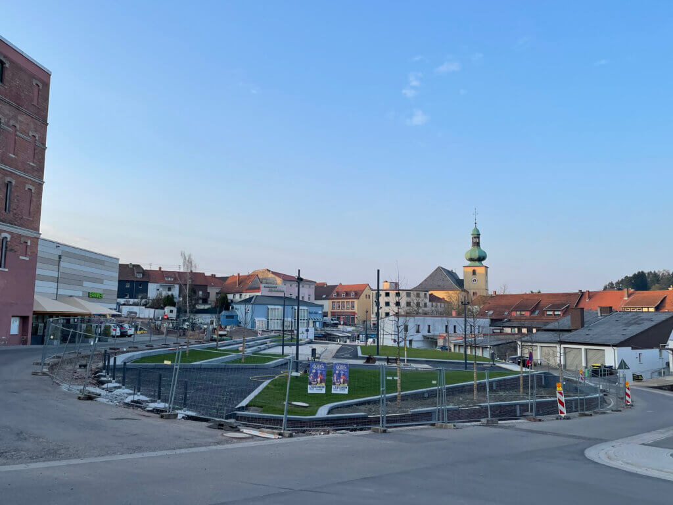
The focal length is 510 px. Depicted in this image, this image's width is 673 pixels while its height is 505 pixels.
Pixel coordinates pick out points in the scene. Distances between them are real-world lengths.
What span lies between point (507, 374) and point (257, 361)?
15.6 m

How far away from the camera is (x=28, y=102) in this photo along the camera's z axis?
1355 inches

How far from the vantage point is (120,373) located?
820 inches

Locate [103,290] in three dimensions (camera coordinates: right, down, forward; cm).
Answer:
(-2893, 469, 6284)

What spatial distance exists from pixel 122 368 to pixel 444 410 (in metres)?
13.4

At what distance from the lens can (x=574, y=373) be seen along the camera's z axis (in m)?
42.6

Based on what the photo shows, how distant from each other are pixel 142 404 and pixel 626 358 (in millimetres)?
46521

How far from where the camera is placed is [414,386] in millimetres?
23141

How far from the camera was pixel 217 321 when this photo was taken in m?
65.7

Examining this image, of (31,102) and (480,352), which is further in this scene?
(480,352)

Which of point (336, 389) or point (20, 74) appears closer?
point (336, 389)

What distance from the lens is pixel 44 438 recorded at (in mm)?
9781

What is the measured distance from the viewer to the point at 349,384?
21.7 m

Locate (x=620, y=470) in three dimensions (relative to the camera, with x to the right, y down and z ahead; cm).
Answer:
(579, 444, 1030)

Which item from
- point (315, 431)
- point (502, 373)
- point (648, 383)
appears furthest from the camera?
point (648, 383)

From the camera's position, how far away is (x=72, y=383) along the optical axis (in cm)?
1722

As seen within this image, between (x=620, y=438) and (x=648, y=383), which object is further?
(x=648, y=383)

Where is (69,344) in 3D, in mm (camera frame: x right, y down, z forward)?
(-15388, 5294, 29219)

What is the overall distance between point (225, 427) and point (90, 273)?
54290 mm

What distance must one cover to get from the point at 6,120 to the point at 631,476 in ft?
123

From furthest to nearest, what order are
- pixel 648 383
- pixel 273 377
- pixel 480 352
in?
pixel 480 352, pixel 648 383, pixel 273 377

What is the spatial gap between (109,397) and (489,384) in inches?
768

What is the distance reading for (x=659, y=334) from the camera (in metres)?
50.6
